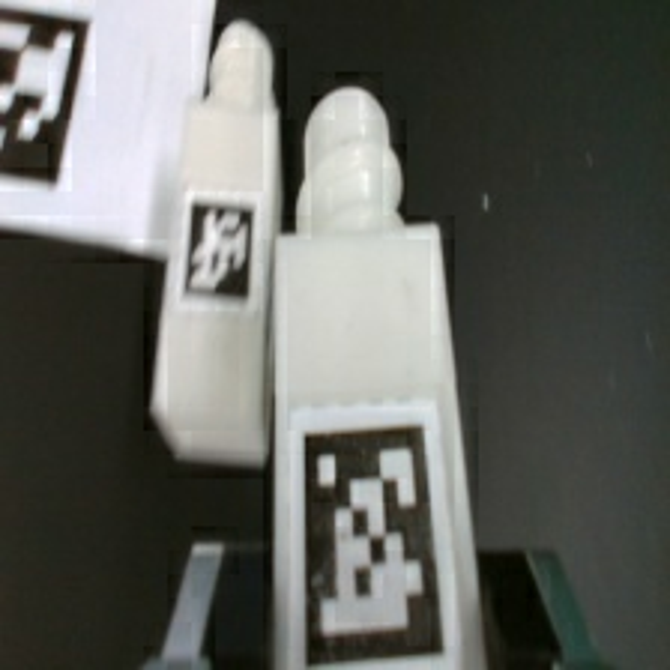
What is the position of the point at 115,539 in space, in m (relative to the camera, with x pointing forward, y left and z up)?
(0.150, 0.071, -0.037)

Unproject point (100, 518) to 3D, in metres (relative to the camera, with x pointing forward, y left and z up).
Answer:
(0.151, 0.076, -0.034)

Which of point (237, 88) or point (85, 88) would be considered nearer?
point (237, 88)

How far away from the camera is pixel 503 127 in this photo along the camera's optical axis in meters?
0.199

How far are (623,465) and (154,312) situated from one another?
0.557ft

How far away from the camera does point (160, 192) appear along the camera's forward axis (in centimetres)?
17.9

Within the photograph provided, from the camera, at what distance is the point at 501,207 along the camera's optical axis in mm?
190

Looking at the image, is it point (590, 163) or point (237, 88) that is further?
point (590, 163)

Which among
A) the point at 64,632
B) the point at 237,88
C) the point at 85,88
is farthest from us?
the point at 85,88

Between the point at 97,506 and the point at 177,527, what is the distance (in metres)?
0.026

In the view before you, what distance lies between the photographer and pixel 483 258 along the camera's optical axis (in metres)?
0.184

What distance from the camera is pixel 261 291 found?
0.464 feet

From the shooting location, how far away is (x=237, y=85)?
16.3 centimetres

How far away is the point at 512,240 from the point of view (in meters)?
0.187

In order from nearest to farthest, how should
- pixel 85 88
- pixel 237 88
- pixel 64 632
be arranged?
pixel 64 632 → pixel 237 88 → pixel 85 88

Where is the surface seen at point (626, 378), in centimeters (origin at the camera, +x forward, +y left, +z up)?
(17.7, -10.7, -1.0)

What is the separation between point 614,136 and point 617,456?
81 millimetres

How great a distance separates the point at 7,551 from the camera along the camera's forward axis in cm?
14.6

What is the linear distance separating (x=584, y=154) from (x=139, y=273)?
0.180 metres

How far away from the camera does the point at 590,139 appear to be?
201mm

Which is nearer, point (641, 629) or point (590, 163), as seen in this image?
point (641, 629)

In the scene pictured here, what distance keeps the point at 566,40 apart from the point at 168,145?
173 mm
